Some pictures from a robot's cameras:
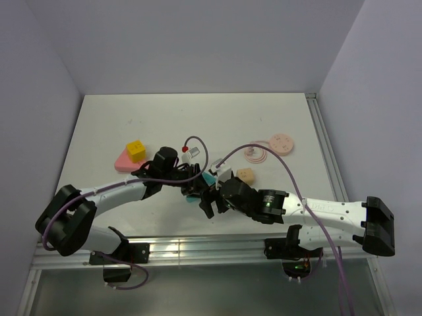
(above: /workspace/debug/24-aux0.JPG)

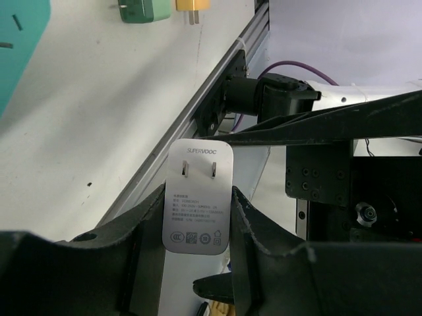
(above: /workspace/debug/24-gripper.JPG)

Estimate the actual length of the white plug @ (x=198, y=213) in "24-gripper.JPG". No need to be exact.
54 mm.

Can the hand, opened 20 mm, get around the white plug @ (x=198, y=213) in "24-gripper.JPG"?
Nope.

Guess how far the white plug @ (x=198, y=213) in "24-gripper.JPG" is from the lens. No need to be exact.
121 mm.

